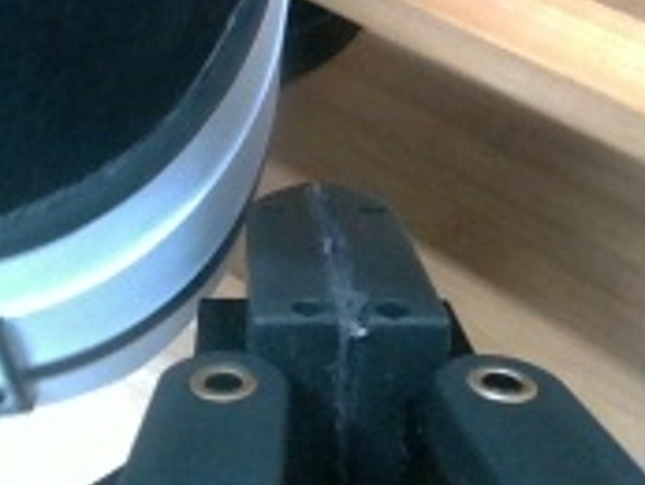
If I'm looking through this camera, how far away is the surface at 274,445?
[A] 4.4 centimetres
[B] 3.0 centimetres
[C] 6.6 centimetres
[C] 6.6 centimetres

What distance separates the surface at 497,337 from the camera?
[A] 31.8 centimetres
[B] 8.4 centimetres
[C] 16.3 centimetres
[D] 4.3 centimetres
[A] 31.8 centimetres

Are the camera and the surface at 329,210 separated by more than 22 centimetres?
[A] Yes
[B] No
[B] No

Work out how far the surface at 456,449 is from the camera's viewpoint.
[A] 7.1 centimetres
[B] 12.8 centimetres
[A] 7.1 centimetres

